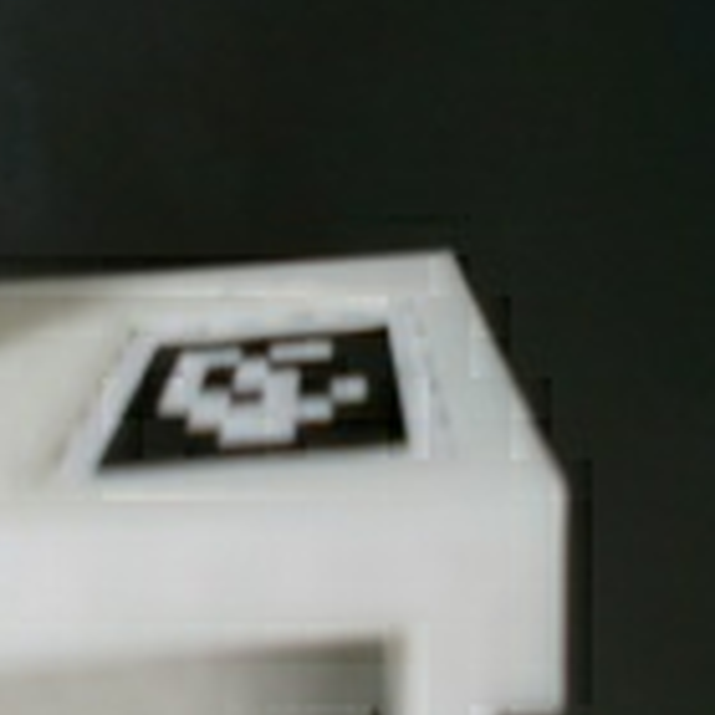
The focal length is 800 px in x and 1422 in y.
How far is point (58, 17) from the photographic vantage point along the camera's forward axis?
131 millimetres

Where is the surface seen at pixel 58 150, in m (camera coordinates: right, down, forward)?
(-0.050, -0.019, 0.135)

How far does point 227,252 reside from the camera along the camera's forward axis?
13.8cm

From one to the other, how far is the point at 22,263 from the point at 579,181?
0.312ft

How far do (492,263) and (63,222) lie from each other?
0.073 meters

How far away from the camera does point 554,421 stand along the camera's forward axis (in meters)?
0.143

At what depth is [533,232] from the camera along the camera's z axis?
0.137 m

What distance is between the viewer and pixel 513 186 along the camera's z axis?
0.136 m

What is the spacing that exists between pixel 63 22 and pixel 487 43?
69 millimetres

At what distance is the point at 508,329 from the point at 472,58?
0.027 metres

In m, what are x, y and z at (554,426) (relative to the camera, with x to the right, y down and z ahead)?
(0.035, 0.007, 0.143)

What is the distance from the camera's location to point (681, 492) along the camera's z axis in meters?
0.146

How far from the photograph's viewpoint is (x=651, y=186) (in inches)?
5.36

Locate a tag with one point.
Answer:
[263, 395]

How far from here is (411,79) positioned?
13.3 centimetres
